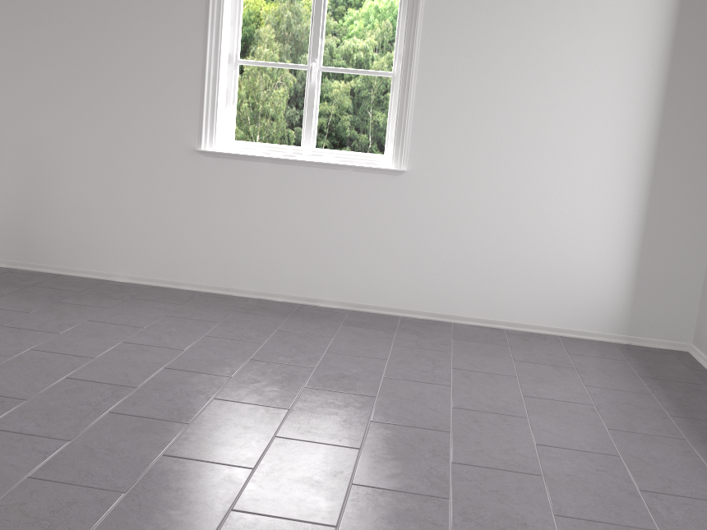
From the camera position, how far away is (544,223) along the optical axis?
4112mm

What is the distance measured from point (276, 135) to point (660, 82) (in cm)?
220

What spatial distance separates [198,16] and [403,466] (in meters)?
2.94

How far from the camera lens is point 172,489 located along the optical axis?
212cm

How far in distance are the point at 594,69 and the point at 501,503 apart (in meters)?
2.62

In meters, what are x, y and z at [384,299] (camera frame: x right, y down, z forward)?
(0.18, 0.20, 4.32)

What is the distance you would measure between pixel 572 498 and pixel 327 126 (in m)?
2.75

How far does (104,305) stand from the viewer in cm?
396

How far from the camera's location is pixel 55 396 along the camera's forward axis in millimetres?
2692

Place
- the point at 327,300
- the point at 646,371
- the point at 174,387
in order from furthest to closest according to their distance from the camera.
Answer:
1. the point at 327,300
2. the point at 646,371
3. the point at 174,387

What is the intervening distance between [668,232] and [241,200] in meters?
2.44

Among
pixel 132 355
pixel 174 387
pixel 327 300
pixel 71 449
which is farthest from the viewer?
pixel 327 300

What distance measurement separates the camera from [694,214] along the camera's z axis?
13.1ft

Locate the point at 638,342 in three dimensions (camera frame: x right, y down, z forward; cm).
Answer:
(162, 44, 415)

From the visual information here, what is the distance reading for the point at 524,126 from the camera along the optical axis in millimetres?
4033

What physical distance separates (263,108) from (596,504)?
3.04 meters

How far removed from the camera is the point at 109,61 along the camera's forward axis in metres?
4.29

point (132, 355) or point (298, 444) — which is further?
point (132, 355)

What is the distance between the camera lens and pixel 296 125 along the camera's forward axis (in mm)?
4417

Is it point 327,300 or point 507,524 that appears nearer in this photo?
point 507,524

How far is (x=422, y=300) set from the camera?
4.28 m

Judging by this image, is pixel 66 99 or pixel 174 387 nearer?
pixel 174 387

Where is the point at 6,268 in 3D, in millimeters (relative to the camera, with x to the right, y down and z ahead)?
(-2185, 20, 4584)
